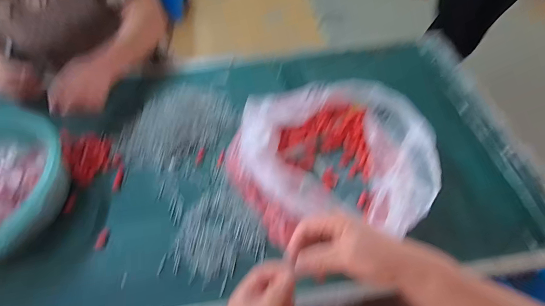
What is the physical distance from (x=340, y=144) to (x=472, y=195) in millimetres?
257

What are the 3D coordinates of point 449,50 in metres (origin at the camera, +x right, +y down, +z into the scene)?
(0.468, -0.272, 0.716)

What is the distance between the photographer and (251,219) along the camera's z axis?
0.489 meters

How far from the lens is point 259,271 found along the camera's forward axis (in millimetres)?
321

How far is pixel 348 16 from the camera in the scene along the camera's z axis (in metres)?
1.882

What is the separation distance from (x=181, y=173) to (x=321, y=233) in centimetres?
34.3

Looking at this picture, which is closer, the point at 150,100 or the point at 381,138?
the point at 381,138

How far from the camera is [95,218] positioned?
0.504 metres

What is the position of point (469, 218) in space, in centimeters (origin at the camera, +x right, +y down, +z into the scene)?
(35.9, 12.0, 49.5)

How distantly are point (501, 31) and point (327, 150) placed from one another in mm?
1136

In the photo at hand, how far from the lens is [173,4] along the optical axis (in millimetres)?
2090

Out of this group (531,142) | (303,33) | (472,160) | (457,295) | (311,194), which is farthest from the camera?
(303,33)

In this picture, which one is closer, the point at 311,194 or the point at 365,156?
the point at 311,194

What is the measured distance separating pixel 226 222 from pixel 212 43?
6.441 feet

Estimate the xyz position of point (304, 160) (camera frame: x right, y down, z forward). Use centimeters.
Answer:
(6.5, 1.6, 55.4)

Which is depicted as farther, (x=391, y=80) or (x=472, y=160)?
(x=391, y=80)

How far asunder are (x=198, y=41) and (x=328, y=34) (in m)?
1.017

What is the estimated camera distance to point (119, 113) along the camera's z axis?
0.625m

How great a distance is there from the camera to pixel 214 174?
21.54 inches

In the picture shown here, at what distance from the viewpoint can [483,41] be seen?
1.219 metres

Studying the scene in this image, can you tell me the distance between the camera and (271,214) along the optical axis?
0.476m

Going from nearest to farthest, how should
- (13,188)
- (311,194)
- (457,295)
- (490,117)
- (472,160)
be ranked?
1. (457,295)
2. (311,194)
3. (13,188)
4. (472,160)
5. (490,117)

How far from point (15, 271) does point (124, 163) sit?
250mm
